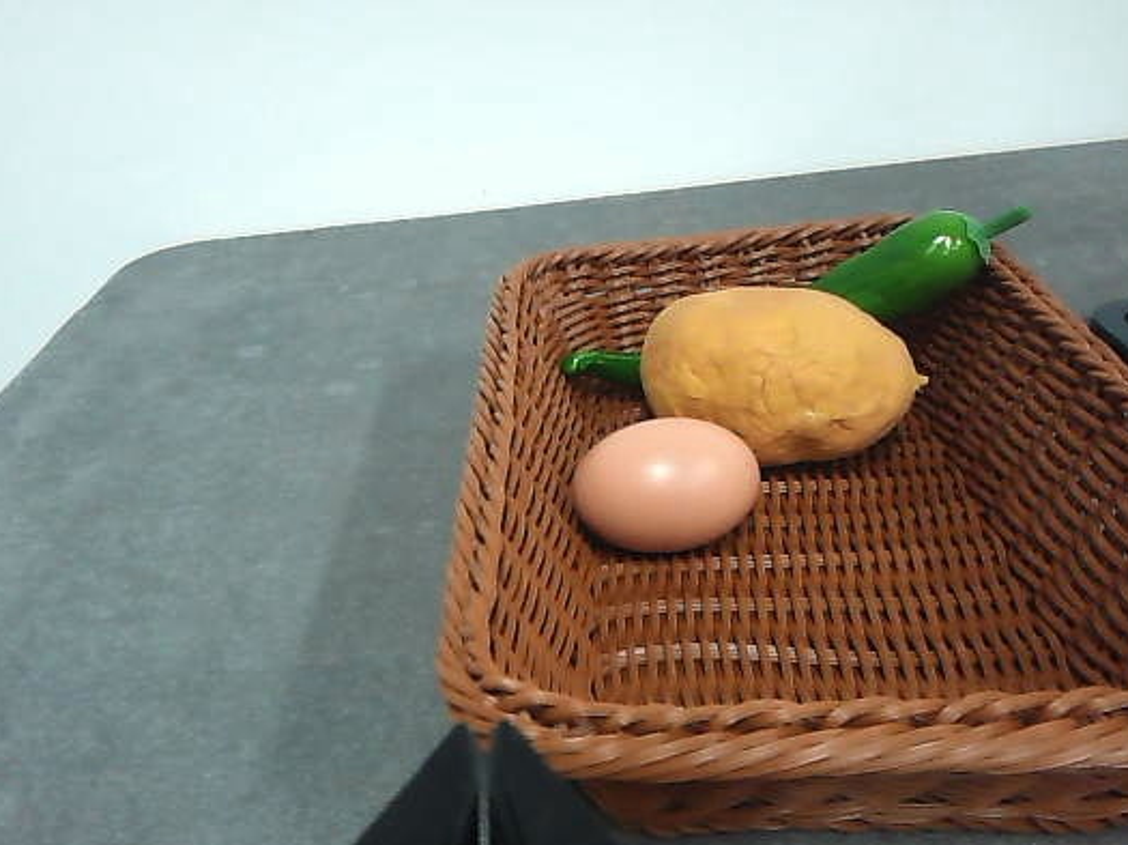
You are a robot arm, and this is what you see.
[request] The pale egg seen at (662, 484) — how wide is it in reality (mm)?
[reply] It's about 60 mm across.
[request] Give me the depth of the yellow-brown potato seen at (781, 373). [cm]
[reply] Estimated at 32 cm.
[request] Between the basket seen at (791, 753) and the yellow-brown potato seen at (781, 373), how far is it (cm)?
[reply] It comes to 17 cm.
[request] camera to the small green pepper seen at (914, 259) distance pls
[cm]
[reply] The small green pepper seen at (914, 259) sits about 36 cm away.
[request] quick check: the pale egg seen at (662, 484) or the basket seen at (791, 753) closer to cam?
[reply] The basket is the nearer one.
